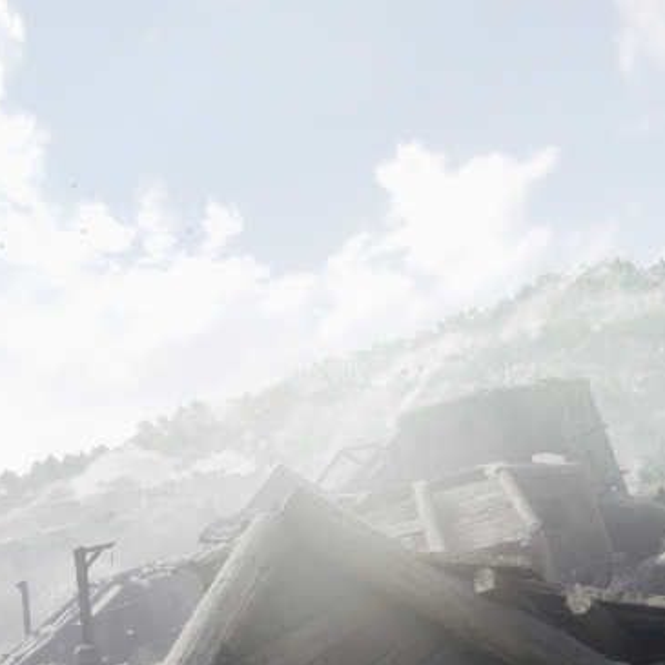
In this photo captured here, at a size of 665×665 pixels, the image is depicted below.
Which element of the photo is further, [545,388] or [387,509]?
[545,388]

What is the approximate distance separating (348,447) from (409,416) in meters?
19.0

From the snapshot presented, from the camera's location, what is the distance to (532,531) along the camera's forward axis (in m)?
14.3

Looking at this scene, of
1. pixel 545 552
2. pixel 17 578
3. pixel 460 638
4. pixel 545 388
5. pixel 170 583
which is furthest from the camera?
pixel 17 578

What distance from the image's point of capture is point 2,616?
75.8 m

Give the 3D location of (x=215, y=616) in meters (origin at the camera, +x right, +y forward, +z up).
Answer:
(-0.88, 4.71, -2.23)

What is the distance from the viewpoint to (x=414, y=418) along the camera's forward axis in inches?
1114

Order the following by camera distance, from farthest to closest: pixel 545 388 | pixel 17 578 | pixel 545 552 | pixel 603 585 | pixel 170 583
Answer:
pixel 17 578 → pixel 170 583 → pixel 545 388 → pixel 603 585 → pixel 545 552

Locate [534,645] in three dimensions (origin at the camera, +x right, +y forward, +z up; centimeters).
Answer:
(183, 513, -282)

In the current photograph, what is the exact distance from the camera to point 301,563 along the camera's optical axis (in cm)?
585

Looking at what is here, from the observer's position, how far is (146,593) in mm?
34864

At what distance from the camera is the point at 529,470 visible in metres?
16.8

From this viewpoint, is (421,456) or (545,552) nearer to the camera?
(545,552)

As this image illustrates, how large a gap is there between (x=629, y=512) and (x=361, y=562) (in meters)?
24.8

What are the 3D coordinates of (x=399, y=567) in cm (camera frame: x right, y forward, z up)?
(64, 534, -217)

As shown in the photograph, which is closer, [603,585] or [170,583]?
[603,585]

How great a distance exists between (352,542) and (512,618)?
1610 mm

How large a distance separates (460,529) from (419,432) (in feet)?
48.5

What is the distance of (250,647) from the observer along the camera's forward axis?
5.09 m

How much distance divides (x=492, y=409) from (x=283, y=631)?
2264cm

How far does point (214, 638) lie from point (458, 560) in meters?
2.28

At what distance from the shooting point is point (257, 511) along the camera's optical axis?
153 ft

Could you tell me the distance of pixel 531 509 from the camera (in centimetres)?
1499
